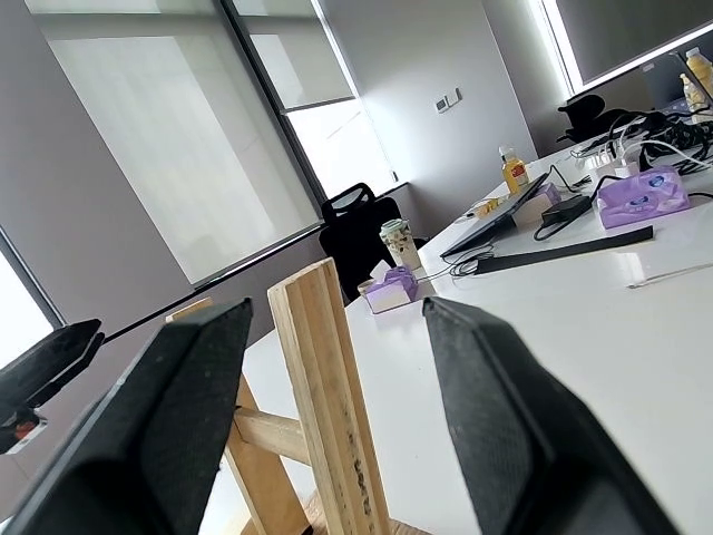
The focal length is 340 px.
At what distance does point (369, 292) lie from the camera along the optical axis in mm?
782

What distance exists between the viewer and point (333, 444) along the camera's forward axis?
18.0 centimetres

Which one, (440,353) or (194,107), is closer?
(440,353)

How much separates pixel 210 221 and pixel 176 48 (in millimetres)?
999

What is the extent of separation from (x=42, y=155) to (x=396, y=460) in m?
1.722

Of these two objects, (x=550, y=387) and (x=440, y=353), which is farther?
(x=440, y=353)

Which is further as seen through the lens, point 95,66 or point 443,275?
point 95,66

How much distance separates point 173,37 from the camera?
1.880 meters

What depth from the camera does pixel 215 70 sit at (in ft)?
6.601

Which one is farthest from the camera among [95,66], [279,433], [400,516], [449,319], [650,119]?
[95,66]

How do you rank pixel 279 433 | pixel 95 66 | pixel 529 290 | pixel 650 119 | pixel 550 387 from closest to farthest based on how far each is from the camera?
pixel 550 387 → pixel 279 433 → pixel 529 290 → pixel 650 119 → pixel 95 66

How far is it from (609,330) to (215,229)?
180.1 cm

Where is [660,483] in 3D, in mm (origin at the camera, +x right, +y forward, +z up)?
(205, 218, -128)

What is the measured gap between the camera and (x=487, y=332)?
0.073 meters

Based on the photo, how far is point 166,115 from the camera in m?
1.783

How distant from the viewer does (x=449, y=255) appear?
0.952 m

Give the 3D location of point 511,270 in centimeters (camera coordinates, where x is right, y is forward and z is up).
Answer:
(32.3, 65.8, 3.3)

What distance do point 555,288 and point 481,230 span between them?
385 mm

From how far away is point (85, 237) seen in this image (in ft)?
4.454

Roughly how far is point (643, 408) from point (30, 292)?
1749 millimetres

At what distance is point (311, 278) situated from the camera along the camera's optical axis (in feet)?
0.551

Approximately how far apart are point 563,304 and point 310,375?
431 millimetres

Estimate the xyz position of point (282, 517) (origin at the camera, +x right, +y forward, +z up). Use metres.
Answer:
(-0.052, 0.277, -0.188)
